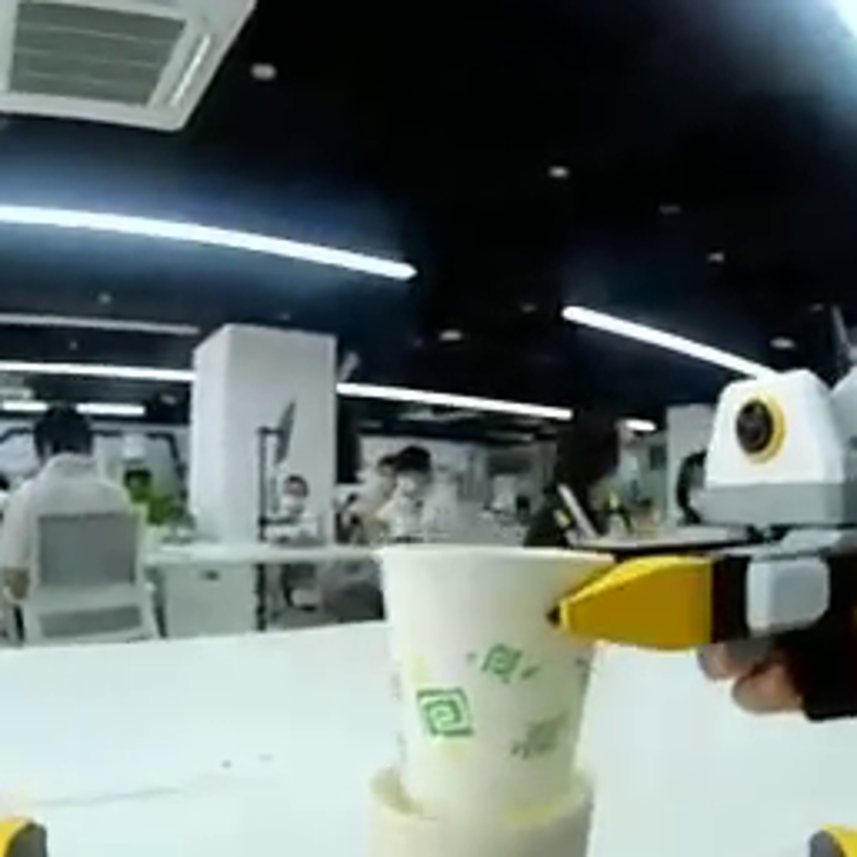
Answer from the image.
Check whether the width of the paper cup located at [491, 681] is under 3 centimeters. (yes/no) No.
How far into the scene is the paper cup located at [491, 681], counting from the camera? Roughly 18.8 centimeters.
